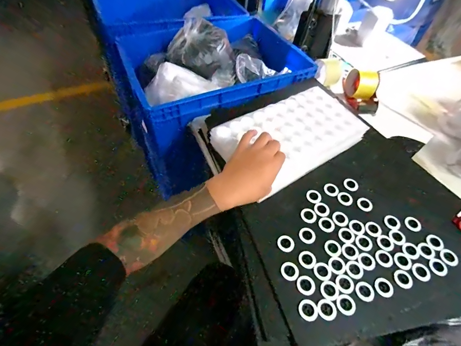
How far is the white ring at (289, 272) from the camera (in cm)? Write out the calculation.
Endpoints: (289, 261), (289, 281)
Actual size ≈ 3.1 cm
Apparent size = 281 - 261 = 20 px
Focal length ≈ 250 px
Depth = focal length × actual size / apparent size = 250 × 3.1 / 20 = 38.8 cm
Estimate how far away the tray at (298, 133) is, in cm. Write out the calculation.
Endpoints: (225, 161), (331, 96)
Actual size ≈ 27.0 cm
Apparent size = √((331 - 225)² + (161 - 96)²) = 124 px
Depth = focal length × actual size / apparent size = 250 × 27.0 / 124 = 54.4 cm
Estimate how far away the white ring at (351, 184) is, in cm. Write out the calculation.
Endpoints: (343, 184), (358, 184)
Actual size ≈ 3.0 cm
Apparent size = 358 - 343 = 15 px
Depth = focal length × actual size / apparent size = 250 × 3.0 / 15 = 50.0 cm
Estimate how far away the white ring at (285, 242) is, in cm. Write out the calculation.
Endpoints: (276, 243), (294, 243)
Actual size ≈ 3.1 cm
Apparent size = 294 - 276 = 18 px
Depth = focal length × actual size / apparent size = 250 × 3.1 / 18 = 43.1 cm
